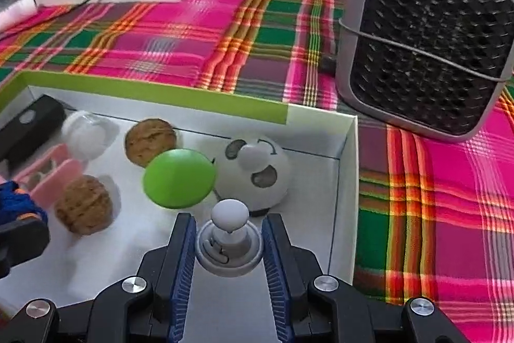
1. which way does the grey heater at (434, 20) move in the image to get to the green suction cup at (179, 178), up or down?
Down.
2. Which way in the image, up or down, should the robot move the grey heater at (434, 20) to put it at the white panda-face ball at (252, 166)?
Down.
3. To reach the grey heater at (434, 20), does the green suction cup at (179, 178) need to go left or right, judging by the image?
Right.
4. From the camera's view, to reach the grey heater at (434, 20), which way must the white panda-face ball at (252, 166) travel horizontally?
Right.
5. With fingers that open to 0.5 inches, is the green suction cup at (179, 178) too wide for the gripper to close around it? Reply YES or NO.
YES.
